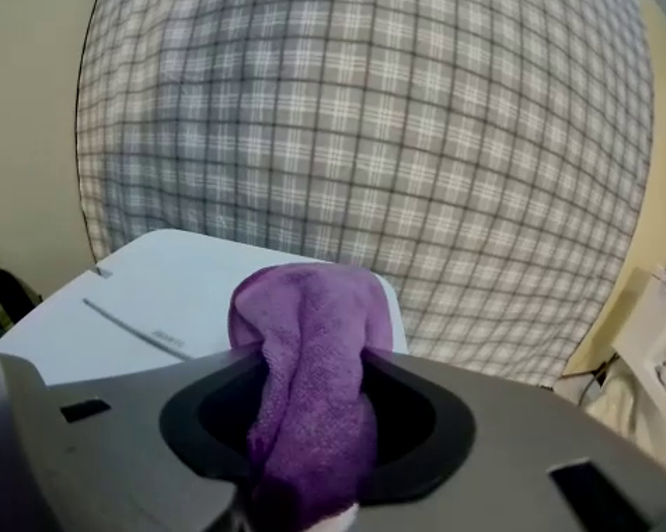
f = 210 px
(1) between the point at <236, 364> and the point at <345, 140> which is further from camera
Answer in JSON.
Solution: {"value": "point at <345, 140>"}
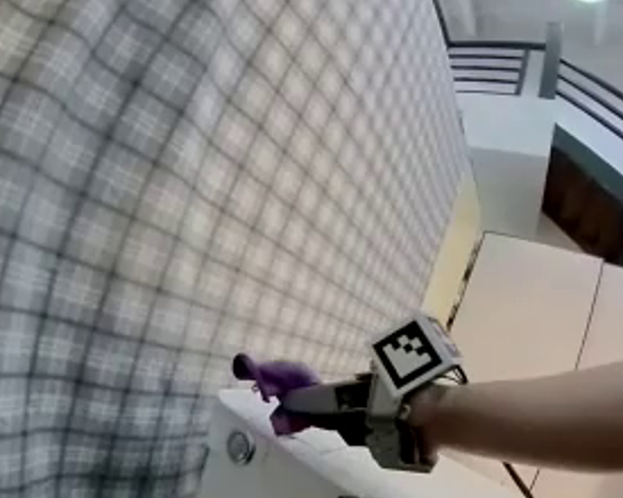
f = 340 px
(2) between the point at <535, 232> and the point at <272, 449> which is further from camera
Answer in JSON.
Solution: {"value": "point at <535, 232>"}
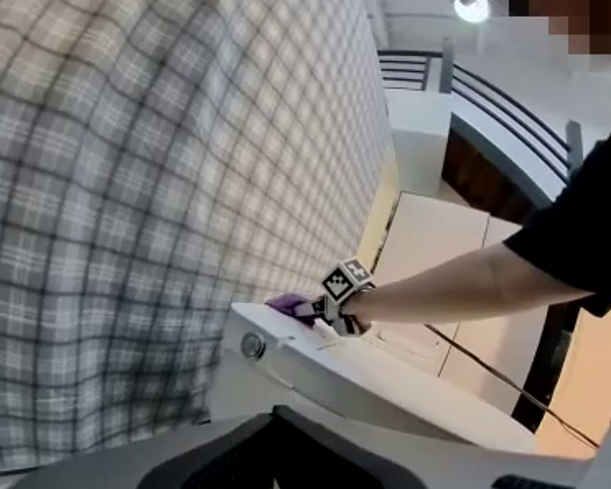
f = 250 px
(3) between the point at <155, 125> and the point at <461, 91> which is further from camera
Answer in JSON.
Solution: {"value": "point at <461, 91>"}
